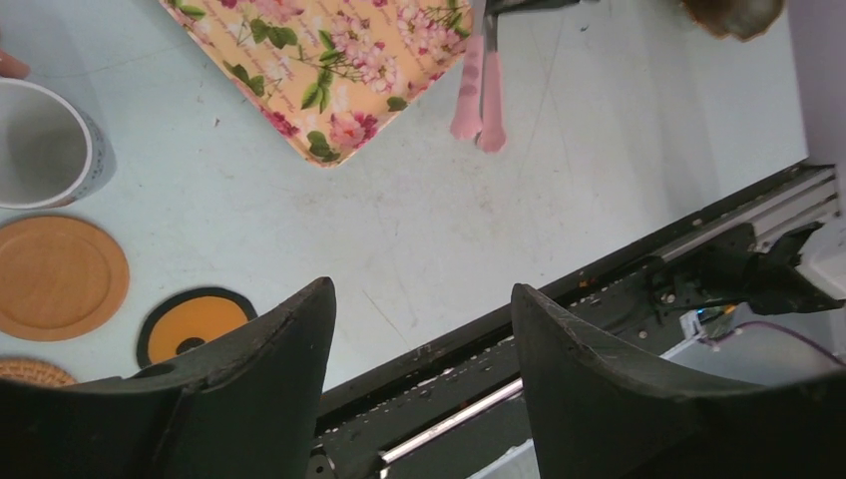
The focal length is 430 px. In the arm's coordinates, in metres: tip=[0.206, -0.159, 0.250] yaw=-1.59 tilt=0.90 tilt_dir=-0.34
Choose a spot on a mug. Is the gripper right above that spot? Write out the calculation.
Mug: pixel (39, 146)
Where the gripper would land: (320, 250)
Gap right in the picture ≈ -0.188 m
Gap up in the picture ≈ 0.076 m
Picture right, in the arm's axes = (cos(yaw), sin(yaw)) = (cos(-1.59), sin(-1.59)) = (-0.019, -1.000)
Picture up, in the arm's axes = (-sin(yaw), cos(yaw)) = (1.000, -0.019)
Move = gap right × picture right + gap up × picture up = -0.188 × (-0.019, -1.000) + 0.076 × (1.000, -0.019) = (0.080, 0.187) m
New position = tip + move = (0.206, -0.159) + (0.080, 0.187) = (0.286, 0.028) m
Length of the move = √(0.080² + 0.187²) = 0.203 m
Lined up (within 0.02 m)? 0.203 ≥ 0.02, so no
